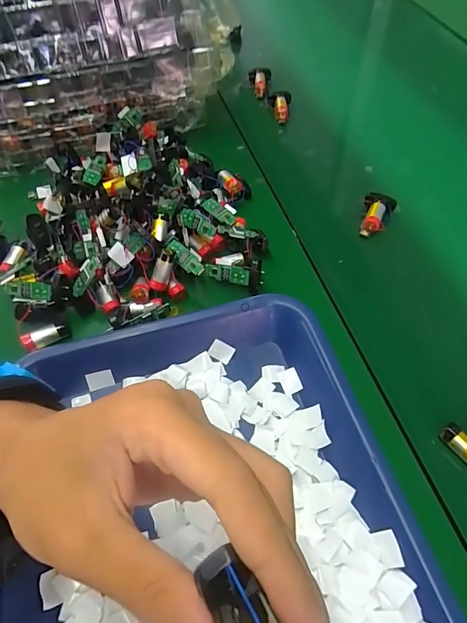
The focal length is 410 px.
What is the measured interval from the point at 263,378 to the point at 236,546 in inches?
8.71

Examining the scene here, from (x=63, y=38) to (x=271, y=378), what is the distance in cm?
38.5

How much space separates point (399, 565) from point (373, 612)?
30mm

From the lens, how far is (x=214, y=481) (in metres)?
0.124

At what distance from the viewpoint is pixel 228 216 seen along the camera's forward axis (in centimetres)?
40.0

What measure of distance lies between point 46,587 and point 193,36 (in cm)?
52.6

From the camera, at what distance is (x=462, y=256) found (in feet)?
2.302

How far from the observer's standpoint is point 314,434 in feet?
0.996

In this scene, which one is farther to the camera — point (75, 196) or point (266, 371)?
point (75, 196)

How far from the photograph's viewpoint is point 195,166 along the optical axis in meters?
0.443

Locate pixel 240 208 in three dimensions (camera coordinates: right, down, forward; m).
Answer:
(0.008, -0.117, 0.464)

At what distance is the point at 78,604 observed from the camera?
0.823ft

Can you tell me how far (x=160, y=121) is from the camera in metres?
0.511

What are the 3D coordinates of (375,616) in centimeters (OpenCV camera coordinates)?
(8.1, 17.3, 23.2)

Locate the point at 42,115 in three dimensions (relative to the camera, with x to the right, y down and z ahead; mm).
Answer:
(-212, -217, 453)

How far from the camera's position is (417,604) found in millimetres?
232

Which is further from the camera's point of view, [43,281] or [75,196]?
[75,196]

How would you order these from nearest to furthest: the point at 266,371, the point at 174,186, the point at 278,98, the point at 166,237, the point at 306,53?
1. the point at 266,371
2. the point at 166,237
3. the point at 174,186
4. the point at 278,98
5. the point at 306,53

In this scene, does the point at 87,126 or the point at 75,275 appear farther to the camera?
the point at 87,126

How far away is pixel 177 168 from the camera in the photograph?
1.425 feet

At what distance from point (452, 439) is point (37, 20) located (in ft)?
1.659

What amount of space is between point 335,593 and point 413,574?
0.047m

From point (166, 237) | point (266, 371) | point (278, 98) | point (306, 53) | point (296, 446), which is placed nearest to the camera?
point (296, 446)
